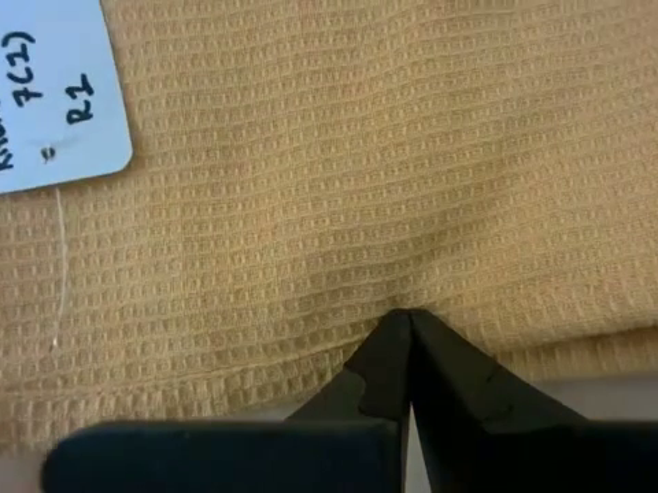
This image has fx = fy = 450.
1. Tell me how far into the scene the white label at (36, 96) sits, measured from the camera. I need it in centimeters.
Its depth is about 11.2 cm.
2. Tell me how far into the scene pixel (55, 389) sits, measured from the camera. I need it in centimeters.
Its depth is about 10.5 cm.
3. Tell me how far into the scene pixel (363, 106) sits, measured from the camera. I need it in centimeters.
Its depth is about 11.5 cm.
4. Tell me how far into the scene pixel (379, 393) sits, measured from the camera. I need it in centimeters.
Its depth is about 6.4 cm.
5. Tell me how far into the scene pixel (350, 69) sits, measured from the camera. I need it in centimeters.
Its depth is about 11.6 cm.
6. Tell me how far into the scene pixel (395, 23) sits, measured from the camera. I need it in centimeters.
Its depth is about 11.6 cm.
